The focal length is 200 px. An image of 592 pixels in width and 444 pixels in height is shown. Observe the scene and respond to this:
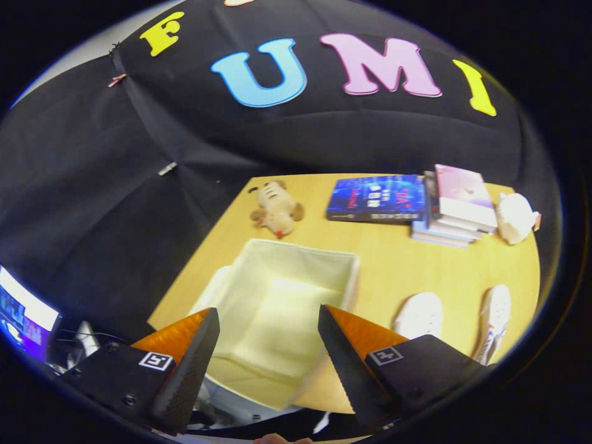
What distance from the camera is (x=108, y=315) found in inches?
19.88

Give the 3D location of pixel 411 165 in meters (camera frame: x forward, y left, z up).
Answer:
(0.685, -0.464, 0.257)

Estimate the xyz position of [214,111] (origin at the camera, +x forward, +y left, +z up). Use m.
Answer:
(0.688, 0.322, 0.543)

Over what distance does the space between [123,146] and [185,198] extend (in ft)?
1.60

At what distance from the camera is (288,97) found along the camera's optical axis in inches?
23.38

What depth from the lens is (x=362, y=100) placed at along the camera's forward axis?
1.783 ft

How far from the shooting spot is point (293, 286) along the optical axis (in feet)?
1.40

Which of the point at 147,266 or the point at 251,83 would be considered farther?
the point at 147,266

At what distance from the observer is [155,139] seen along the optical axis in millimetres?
765

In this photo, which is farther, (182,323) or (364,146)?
(364,146)

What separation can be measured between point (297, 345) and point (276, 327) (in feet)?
0.21

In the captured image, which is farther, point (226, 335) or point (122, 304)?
point (122, 304)

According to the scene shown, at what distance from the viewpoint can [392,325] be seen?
0.31 m

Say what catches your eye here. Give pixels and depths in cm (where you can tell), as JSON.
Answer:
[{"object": "tan plush dog", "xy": [276, 208], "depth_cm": 58.9}, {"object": "lit screen", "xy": [22, 311]}, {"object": "blue book", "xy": [374, 198], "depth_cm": 51.7}, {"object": "storage box", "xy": [282, 308], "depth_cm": 39.6}, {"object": "wooden table", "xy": [393, 265], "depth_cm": 41.5}]

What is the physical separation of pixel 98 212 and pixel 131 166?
0.978 feet

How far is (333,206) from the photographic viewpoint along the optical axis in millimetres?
558

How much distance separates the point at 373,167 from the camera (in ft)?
2.46

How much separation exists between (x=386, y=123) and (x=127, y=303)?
1378 millimetres
